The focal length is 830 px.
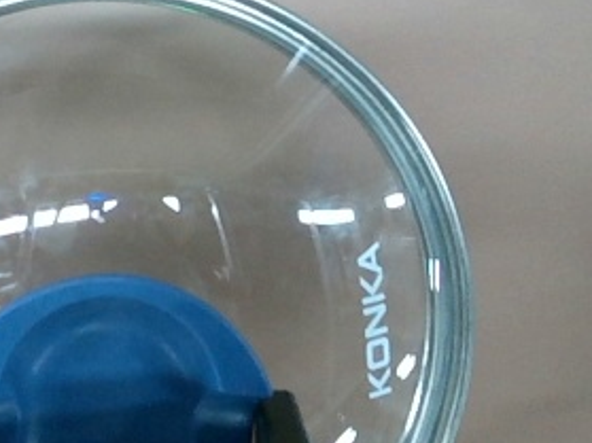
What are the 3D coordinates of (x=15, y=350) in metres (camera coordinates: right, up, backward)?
(-0.051, -0.024, -0.147)

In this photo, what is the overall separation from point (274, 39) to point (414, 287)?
9.3cm

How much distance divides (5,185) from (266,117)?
3.88 inches

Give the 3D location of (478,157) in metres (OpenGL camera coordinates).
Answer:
(0.072, 0.027, -0.348)

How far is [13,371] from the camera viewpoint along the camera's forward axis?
14.6 cm

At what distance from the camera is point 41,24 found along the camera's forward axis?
0.898ft

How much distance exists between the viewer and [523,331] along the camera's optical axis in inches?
14.66

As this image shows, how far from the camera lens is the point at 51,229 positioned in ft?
0.990

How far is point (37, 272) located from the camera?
0.985 ft

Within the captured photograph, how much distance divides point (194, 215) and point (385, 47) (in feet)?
0.333

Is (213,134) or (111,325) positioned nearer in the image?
(111,325)

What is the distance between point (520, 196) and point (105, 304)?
23.9 centimetres

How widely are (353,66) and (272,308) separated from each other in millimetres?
136

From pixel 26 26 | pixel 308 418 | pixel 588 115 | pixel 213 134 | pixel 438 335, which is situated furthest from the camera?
pixel 588 115

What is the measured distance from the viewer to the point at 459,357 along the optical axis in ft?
0.714

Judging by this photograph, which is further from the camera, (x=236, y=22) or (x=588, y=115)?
(x=588, y=115)

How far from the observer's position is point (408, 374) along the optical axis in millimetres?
248

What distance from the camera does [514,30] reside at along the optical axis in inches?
13.19

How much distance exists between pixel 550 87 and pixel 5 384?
0.866 feet

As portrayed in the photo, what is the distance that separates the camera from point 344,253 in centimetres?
30.2

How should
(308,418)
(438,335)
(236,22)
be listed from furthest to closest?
1. (308,418)
2. (438,335)
3. (236,22)

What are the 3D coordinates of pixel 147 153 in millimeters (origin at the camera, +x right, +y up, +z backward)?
(-55, 25, -298)

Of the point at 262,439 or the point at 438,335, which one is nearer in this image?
the point at 262,439
